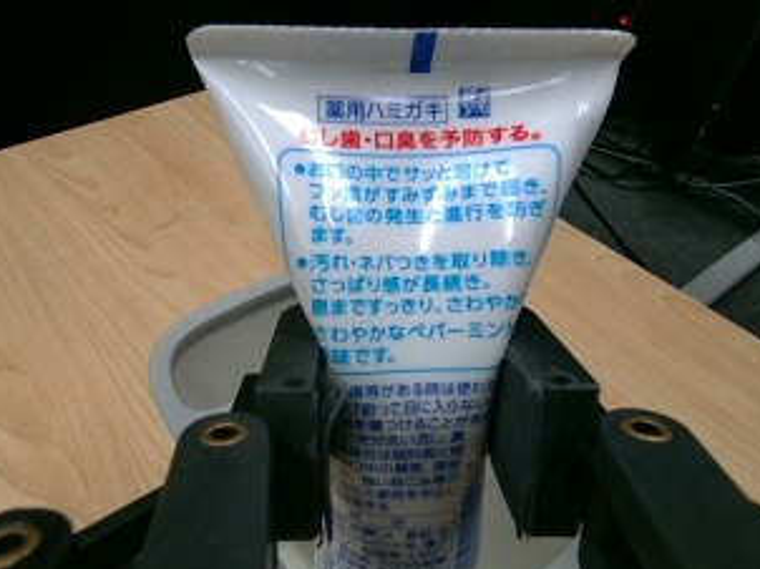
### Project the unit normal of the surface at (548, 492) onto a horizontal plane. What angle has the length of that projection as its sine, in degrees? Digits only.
56

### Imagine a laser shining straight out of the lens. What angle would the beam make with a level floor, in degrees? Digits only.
45

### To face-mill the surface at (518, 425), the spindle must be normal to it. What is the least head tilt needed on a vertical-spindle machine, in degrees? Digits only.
89

